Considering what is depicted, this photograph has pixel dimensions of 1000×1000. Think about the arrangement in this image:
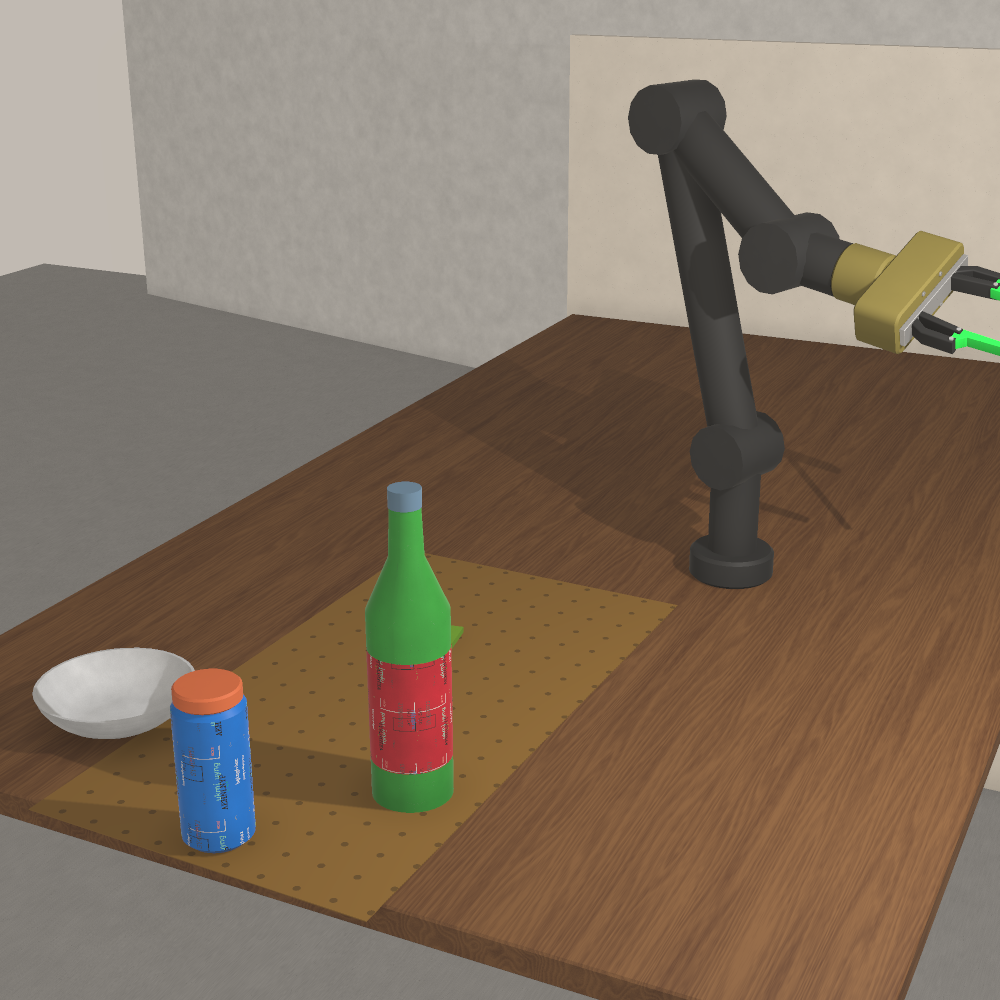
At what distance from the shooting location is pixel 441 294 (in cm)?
582.8

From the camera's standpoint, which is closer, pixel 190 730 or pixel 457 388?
pixel 190 730

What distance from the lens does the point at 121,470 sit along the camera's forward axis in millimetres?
4788

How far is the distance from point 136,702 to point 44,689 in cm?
9.3

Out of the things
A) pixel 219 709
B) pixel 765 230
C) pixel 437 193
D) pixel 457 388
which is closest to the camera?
pixel 219 709

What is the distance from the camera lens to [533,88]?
529.1 centimetres

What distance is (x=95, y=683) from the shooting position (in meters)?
1.61

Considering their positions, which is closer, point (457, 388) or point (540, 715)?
point (540, 715)

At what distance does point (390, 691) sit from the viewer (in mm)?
1368

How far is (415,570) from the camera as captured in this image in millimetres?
1346

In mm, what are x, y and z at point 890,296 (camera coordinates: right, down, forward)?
(399, -208, 1588)

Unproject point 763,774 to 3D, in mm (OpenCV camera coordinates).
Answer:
(249, 260, 1470)

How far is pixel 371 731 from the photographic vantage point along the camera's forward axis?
140.5 centimetres

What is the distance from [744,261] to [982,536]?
1.865 feet

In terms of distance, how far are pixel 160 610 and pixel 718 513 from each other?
0.67 m

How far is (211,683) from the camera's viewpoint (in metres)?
1.32

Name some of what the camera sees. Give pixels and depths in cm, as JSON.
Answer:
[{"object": "bowl", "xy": [110, 691], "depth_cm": 161.1}, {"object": "jar", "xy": [212, 760], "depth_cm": 131.1}]

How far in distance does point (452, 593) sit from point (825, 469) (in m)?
0.68
